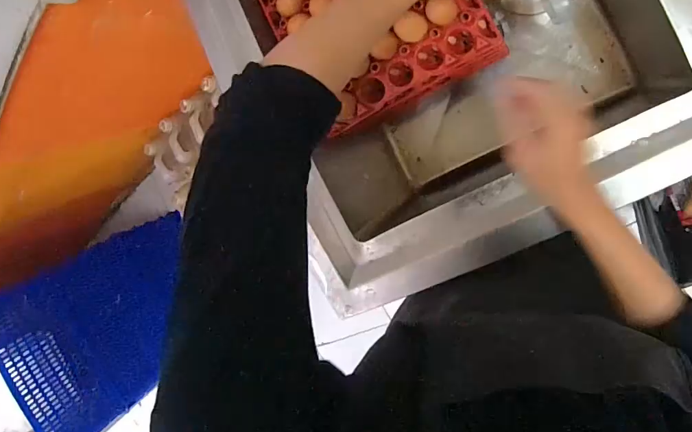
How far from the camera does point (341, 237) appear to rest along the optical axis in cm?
59.0

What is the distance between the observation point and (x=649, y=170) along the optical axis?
378 mm

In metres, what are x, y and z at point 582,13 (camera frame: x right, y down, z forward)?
(0.409, -0.375, 0.614)

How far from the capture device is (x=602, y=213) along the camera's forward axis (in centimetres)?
35.0

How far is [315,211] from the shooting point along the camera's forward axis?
23.42 inches

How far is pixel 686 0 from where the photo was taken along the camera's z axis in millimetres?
322

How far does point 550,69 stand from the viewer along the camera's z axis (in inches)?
26.83

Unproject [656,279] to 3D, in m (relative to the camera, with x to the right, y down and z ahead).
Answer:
(0.276, 0.060, 0.303)

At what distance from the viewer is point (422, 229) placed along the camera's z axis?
21.51 inches

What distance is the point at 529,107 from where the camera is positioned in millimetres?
721

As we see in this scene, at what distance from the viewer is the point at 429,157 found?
799mm

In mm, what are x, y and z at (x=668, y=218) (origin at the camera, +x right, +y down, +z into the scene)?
(801, 7, 833)
